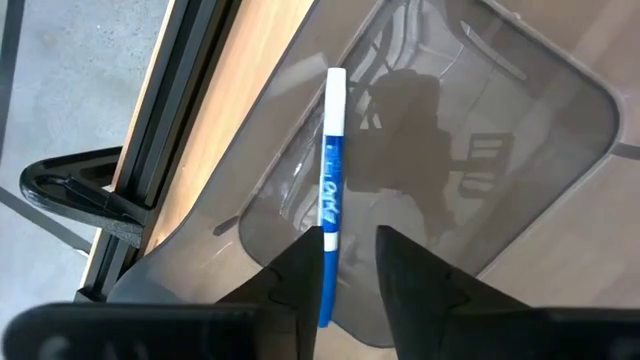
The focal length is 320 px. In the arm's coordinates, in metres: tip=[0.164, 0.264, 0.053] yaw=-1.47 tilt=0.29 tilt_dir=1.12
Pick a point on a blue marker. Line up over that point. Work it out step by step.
Blue marker: at (330, 189)
Where the gripper would land: (372, 195)
Offset right in the image ≈ -0.020 m
Offset up in the image ≈ 0.005 m
Image right, in the arm's axes = (cos(yaw), sin(yaw)) = (cos(-1.47), sin(-1.47)) = (0.101, -0.995)
Image up, in the arm's axes = (-sin(yaw), cos(yaw)) = (0.995, 0.101)
Move = offset right × image right + offset up × image up = -0.020 × (0.101, -0.995) + 0.005 × (0.995, 0.101) = (0.003, 0.020) m
Target = tip + move = (0.164, 0.264) + (0.003, 0.020) = (0.167, 0.284) m
Length of the move = √(0.003² + 0.020²) = 0.02022 m
Lined up already (within 0.02 m)? 0.02022 ≥ 0.02, so no
